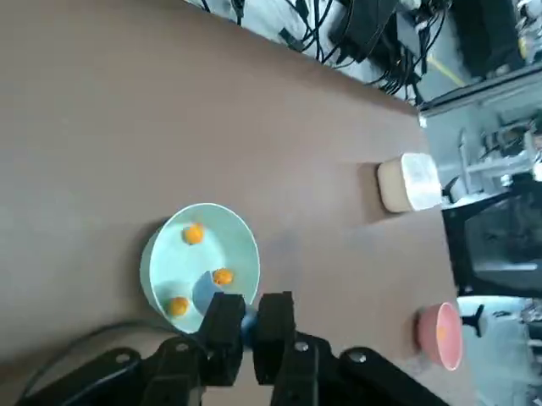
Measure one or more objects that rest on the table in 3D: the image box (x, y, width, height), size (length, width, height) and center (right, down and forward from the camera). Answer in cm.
1. light green bowl: [140, 203, 120, 129]; [12.0, 10.8, 4.5]; [-7.2, 5.9, 31.6] cm

